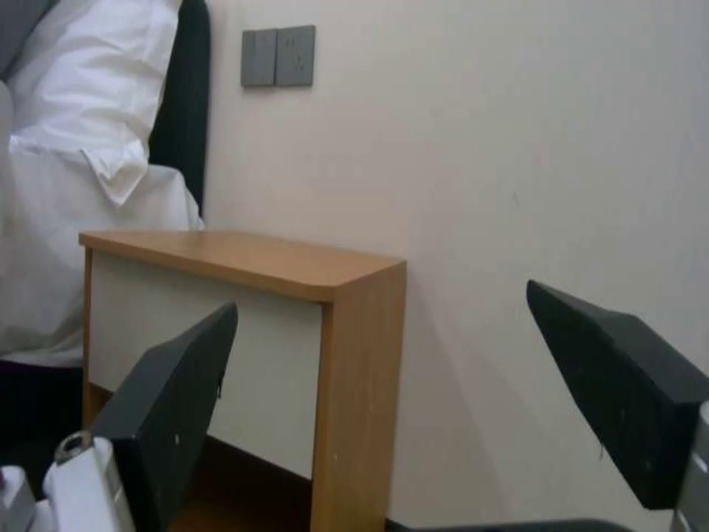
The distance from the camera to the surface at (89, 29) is 625 mm.
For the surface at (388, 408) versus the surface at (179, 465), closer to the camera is the surface at (179, 465).
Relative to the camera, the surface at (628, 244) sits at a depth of 539 mm.
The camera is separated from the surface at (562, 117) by 563 mm.
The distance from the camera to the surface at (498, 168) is 601 mm.
